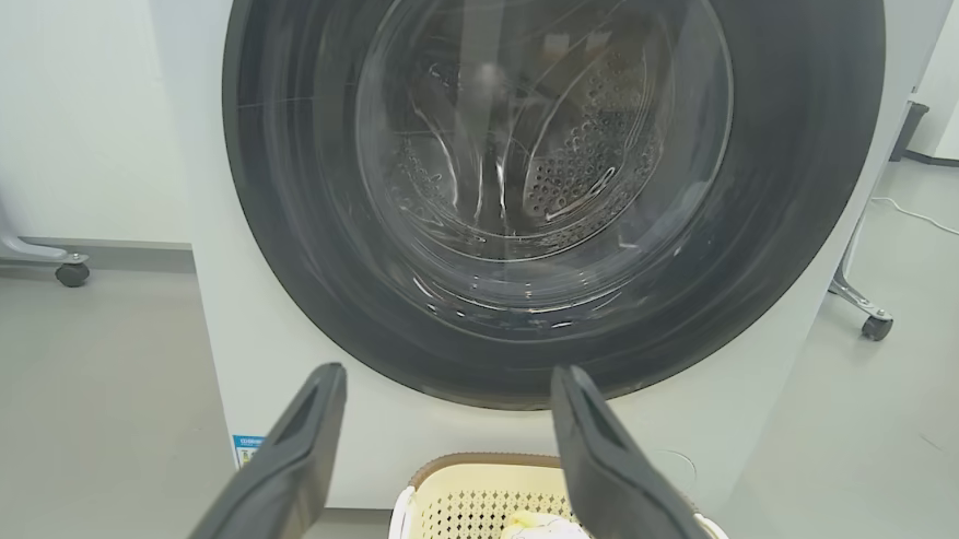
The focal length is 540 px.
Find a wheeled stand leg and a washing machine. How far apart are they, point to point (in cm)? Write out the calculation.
Wheeled stand leg: pixel (876, 328), depth ≈ 110.1 cm
Washing machine: pixel (536, 124), depth ≈ 46.0 cm
Gap in the image plane ≈ 85.7 cm
Depth gap = 110.1 - 46.0 = 64.1 cm
Distance = √(gap in the image plane² + depth gap²) = √(85.7² + 64.1²) = 107.0 cm
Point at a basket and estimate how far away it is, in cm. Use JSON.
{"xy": [458, 501], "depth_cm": 57.5}
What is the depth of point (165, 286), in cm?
115.5
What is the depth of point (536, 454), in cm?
57.6
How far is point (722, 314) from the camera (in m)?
0.455
